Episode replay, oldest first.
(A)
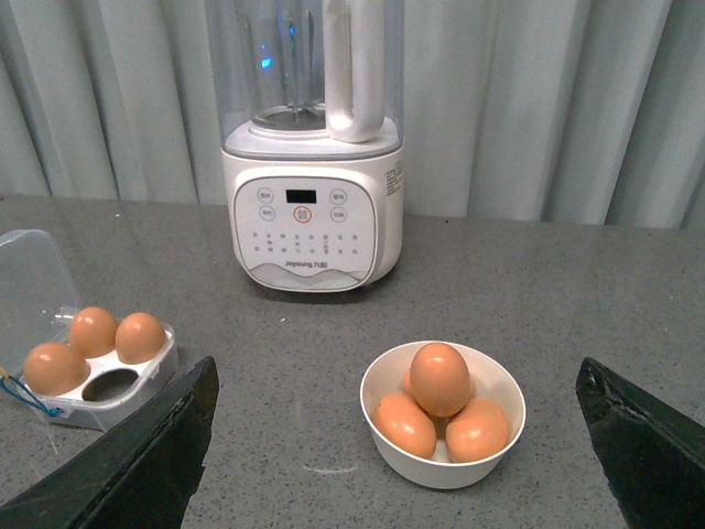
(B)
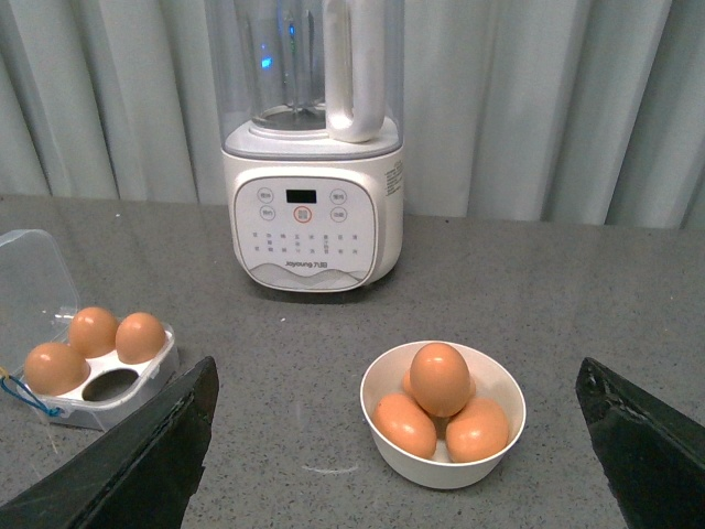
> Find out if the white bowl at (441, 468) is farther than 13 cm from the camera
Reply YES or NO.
YES
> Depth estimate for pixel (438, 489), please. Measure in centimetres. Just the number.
30.7
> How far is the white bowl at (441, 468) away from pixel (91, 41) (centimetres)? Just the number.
75.5
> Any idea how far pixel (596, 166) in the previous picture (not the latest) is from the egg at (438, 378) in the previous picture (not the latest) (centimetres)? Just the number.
53.7
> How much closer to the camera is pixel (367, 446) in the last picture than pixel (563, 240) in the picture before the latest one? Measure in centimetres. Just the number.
30.4
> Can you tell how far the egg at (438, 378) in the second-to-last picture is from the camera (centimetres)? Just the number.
30.1
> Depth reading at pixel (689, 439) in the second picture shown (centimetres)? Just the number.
7.3
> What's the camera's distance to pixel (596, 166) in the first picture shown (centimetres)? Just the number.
66.9
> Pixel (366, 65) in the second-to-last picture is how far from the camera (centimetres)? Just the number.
38.7
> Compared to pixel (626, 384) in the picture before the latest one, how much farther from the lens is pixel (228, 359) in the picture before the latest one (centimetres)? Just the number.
33.7
